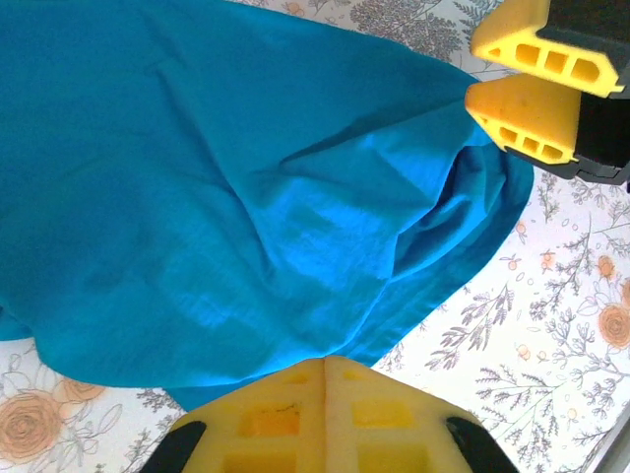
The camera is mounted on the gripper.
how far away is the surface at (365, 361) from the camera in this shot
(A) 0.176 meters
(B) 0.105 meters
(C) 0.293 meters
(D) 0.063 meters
(C)
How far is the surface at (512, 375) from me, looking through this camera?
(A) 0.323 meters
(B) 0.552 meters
(A)
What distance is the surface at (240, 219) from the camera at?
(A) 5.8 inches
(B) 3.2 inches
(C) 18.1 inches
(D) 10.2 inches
(D)
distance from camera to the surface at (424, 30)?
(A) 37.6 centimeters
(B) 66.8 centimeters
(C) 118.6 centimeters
(A)
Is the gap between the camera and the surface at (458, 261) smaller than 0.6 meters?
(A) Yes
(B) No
(A)
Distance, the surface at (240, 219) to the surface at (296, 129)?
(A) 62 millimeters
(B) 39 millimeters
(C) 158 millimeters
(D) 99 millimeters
(D)
